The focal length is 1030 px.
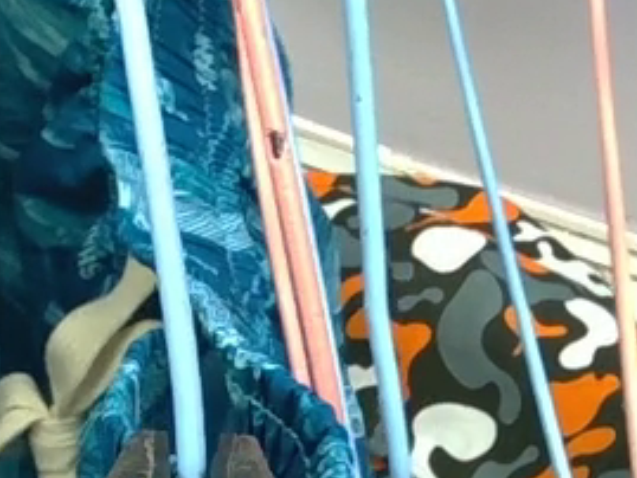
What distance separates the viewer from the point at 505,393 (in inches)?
18.48

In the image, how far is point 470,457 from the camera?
1.501 feet

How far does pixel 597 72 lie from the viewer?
23.37 inches

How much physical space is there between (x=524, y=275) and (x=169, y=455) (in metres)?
0.41

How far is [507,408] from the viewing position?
0.47 metres

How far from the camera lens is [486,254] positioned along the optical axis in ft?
1.69

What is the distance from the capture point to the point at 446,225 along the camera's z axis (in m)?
0.53

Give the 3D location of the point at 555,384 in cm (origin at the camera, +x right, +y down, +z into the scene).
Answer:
(10.8, 6.8, 47.7)

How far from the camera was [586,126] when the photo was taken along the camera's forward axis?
64.1 centimetres

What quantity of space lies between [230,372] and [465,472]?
322 mm

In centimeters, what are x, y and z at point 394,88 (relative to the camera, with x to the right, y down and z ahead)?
(4.6, -9.3, 66.4)

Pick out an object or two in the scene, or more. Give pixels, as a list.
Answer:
- hanger (145, 107)

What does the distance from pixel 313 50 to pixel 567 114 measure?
0.522 ft

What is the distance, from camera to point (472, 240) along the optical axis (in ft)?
1.72
